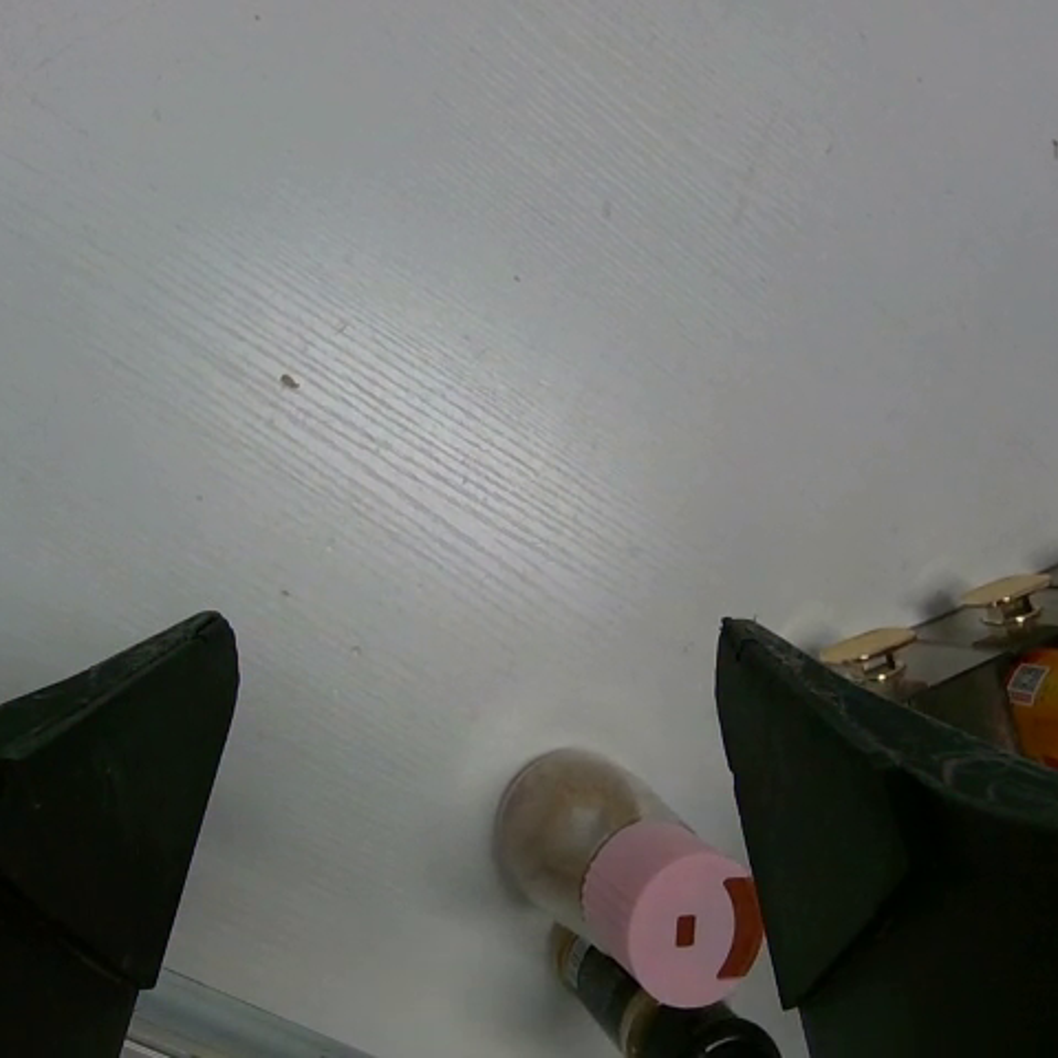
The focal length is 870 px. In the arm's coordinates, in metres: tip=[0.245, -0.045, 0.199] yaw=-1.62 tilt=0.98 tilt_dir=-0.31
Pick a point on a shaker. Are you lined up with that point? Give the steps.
Shaker: at (664, 893)
Where the gripper would land if it went straight down: (319, 601)
Offset right in the picture ≈ 0.085 m
Offset up in the picture ≈ -0.084 m
Picture right, in the arm's axes = (cos(yaw), sin(yaw)) = (cos(-1.62), sin(-1.62)) = (-0.049, -0.999)
Picture up, in the arm's axes = (-sin(yaw), cos(yaw)) = (0.999, -0.049)
Move = offset right × picture right + offset up × picture up = 0.085 × (-0.049, -0.999) + (-0.084) × (0.999, -0.049) = (-0.088, -0.081) m
Goal = tip + move = (0.245, -0.045) + (-0.088, -0.081) = (0.157, -0.126) m
Distance to move = √((-0.088)² + (-0.081)²) = 0.120 m
Lined up (within 0.02 m)? 0.120 ≥ 0.02, so no
